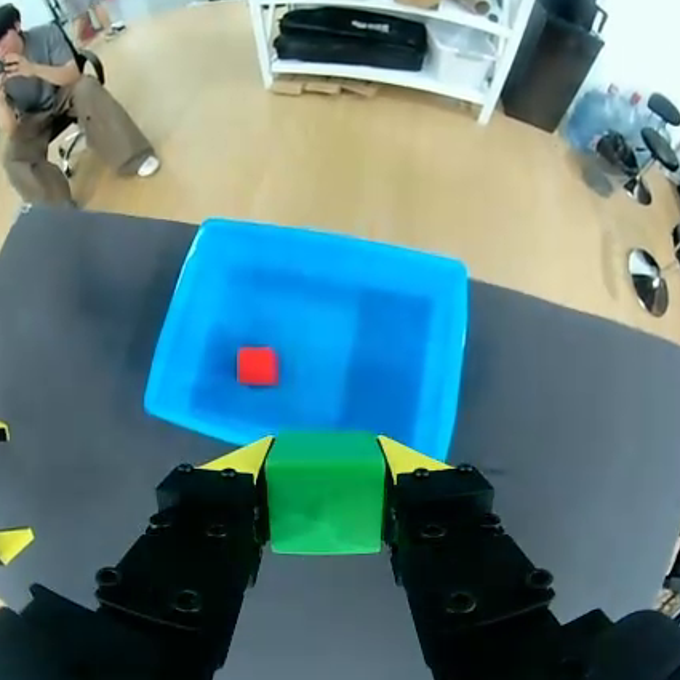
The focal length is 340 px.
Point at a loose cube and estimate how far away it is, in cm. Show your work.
Location: (256, 367)
Edge pixels: (237, 366), (279, 366)
Apparent size = 279 - 237 = 42 px
Physical size ≈ 3.5 cm
Depth = focal length × physical size / apparent size = 340 × 3.5 / 42 = 28.3 cm
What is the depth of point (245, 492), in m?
0.08
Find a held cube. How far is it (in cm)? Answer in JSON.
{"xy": [325, 500], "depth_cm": 8.8}
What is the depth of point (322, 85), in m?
1.35
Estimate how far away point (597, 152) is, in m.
1.15
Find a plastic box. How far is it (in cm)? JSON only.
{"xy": [455, 349], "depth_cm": 23.6}
